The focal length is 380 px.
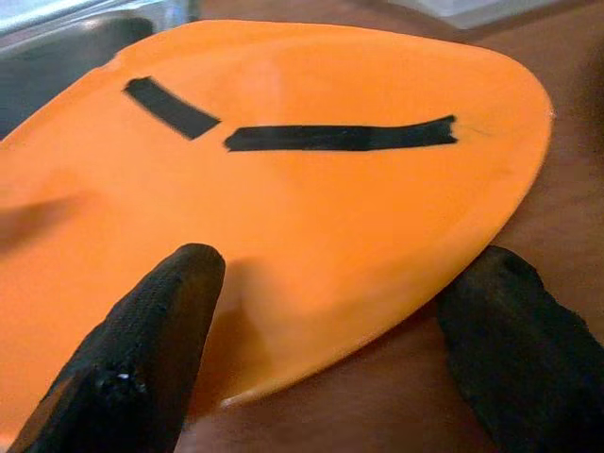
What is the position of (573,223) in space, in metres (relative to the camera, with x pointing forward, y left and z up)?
(0.108, -0.078, 0.000)

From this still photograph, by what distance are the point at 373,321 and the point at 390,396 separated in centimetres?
1.8

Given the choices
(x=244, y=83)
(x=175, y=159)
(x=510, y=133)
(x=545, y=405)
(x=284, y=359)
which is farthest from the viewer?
(x=244, y=83)

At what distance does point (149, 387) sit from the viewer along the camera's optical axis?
61 mm

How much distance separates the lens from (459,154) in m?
0.12

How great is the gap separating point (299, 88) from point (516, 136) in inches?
3.66

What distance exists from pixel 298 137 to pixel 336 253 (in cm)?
6.1

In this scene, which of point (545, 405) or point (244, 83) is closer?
point (545, 405)

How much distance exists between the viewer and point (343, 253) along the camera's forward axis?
10.6cm

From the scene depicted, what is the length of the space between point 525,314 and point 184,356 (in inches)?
2.53

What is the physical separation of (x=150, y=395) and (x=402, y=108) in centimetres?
12.7

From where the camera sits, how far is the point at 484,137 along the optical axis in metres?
0.12

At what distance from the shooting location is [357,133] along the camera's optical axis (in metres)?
0.14

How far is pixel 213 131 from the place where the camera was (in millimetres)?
165

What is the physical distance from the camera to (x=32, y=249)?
139 millimetres

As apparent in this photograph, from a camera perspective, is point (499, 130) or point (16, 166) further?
point (16, 166)

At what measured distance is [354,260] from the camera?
10.3 centimetres

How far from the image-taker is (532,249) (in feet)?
0.34

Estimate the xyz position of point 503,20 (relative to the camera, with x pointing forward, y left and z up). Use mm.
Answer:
(194, -104, 105)

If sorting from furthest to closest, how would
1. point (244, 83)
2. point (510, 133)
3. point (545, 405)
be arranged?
1. point (244, 83)
2. point (510, 133)
3. point (545, 405)

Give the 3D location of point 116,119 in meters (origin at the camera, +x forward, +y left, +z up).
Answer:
(0.190, 0.093, 0.052)

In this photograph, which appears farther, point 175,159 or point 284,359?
point 175,159

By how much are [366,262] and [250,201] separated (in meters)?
0.05
